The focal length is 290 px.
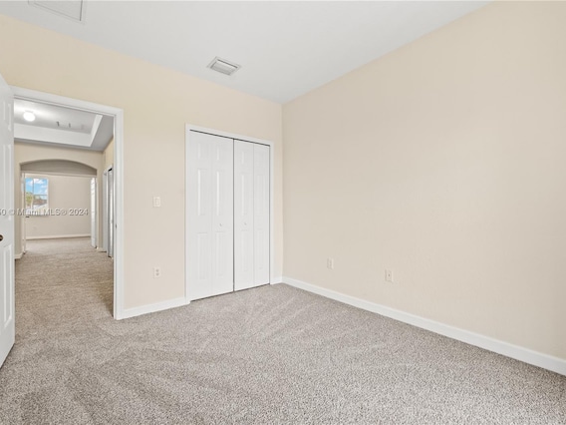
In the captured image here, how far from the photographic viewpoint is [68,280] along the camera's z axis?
4282 mm

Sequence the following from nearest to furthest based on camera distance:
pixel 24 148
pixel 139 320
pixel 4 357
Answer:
1. pixel 4 357
2. pixel 139 320
3. pixel 24 148

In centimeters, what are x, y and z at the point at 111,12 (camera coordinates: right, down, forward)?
(-137, -160, 228)

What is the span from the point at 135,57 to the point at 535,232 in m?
3.82

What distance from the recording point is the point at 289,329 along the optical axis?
8.53 ft

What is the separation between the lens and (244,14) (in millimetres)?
2314

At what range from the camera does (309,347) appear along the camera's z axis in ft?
7.42

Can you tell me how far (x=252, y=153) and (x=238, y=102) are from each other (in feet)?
2.22

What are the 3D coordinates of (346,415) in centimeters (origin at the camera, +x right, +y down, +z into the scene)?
(33, 106, 152)

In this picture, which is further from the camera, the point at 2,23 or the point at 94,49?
the point at 94,49

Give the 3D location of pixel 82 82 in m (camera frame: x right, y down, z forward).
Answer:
(-1.86, -1.20, 2.64)

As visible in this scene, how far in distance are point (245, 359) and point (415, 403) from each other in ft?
3.62

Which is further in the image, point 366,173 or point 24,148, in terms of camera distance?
point 24,148

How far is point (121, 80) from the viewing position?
2.86m

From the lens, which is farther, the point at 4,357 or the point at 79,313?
the point at 79,313

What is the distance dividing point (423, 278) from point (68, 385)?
2.79 m

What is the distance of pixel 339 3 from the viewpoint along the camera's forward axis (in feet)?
7.23

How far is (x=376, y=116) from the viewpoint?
3.03 metres

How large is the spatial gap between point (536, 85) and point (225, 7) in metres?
2.33

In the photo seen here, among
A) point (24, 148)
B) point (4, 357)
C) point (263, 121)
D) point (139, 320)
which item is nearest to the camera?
point (4, 357)

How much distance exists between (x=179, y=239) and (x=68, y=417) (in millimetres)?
1931

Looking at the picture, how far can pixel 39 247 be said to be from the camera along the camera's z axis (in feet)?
25.1

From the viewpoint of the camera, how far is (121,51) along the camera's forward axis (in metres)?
2.81
